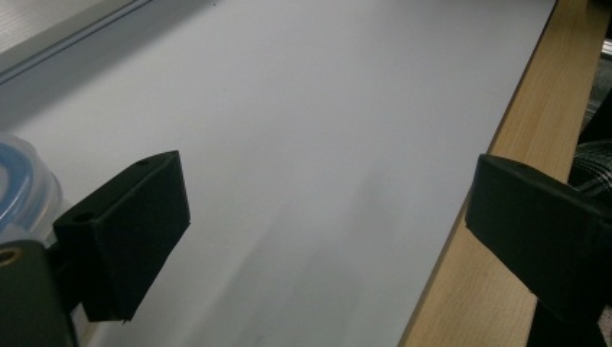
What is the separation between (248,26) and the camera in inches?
8.93

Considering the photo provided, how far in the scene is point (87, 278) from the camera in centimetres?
6.3

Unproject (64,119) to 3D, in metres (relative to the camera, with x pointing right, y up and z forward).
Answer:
(-0.138, 0.031, 0.177)

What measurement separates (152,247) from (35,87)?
0.18m

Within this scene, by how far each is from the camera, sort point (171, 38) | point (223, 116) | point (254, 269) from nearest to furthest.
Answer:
point (254, 269)
point (223, 116)
point (171, 38)

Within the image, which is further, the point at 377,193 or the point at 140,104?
the point at 140,104

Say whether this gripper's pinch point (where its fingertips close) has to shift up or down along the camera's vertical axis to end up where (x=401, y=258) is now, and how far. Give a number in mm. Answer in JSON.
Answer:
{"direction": "down", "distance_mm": 35}

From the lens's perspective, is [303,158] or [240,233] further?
[303,158]

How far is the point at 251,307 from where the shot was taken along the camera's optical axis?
126 mm

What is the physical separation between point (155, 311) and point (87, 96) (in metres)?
0.14

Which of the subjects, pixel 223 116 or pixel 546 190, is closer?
pixel 546 190

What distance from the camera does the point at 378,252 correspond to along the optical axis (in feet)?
0.46

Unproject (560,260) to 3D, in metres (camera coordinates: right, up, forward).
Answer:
(0.053, -0.018, 0.065)

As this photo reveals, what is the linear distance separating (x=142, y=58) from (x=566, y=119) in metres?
0.27

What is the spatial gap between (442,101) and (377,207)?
8.7 cm

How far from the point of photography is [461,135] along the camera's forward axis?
0.18 m

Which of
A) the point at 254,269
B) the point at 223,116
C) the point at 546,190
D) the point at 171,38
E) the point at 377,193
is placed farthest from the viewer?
the point at 171,38

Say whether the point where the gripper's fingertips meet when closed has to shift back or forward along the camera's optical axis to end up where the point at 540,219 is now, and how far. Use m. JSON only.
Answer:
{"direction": "back", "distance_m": 0.042}

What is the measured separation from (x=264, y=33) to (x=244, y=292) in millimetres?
175

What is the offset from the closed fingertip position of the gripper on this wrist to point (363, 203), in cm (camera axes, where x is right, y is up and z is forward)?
(1.8, -1.2, 4.0)

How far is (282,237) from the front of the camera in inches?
5.57

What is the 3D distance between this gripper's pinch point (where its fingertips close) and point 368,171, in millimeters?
55

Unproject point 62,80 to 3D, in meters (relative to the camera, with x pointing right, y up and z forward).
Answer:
(-0.152, 0.058, 0.194)

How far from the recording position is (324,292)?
0.423ft

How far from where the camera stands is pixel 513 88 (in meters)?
0.20

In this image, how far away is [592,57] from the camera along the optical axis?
0.719 feet

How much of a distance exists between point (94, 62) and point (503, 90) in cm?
26.4
